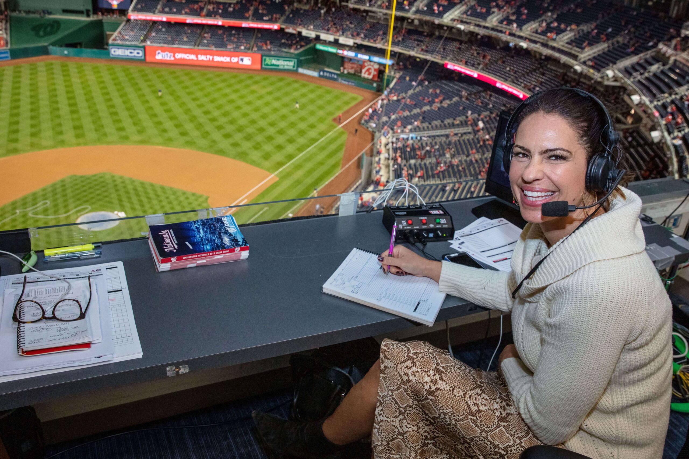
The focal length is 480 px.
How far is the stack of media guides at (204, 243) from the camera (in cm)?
170.3
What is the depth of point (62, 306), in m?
1.313
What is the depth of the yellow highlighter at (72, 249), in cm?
162.5
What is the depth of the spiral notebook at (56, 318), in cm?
124.5
